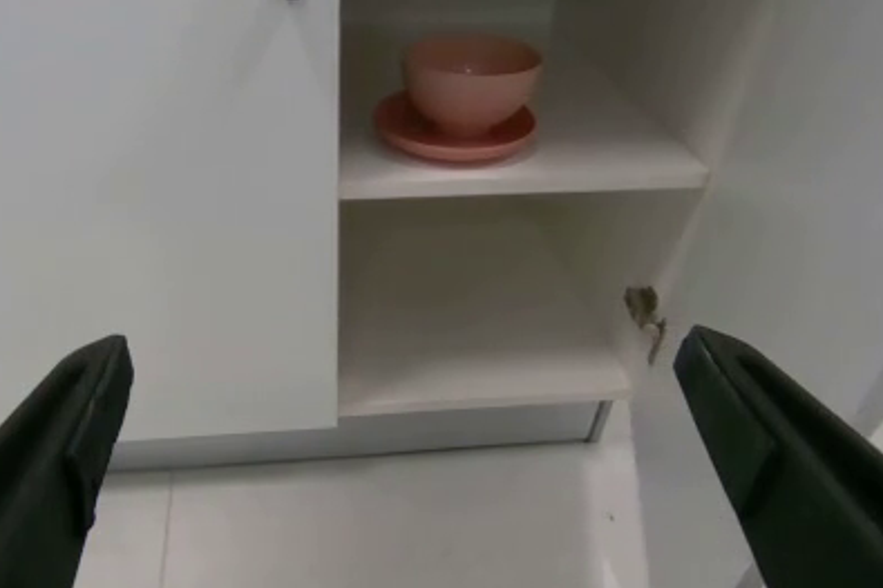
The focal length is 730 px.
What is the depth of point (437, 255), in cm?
108.1
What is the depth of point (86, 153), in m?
0.630
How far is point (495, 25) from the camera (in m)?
1.090
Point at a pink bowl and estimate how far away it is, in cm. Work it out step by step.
Location: (461, 99)
Endpoints: (407, 86), (533, 86)
Span in the image = 533 - 407 = 126 px
True span ≈ 12.4 cm
Depth = focal length · true span / span in the image = 730 · 12.4 / 126 = 71.8 cm
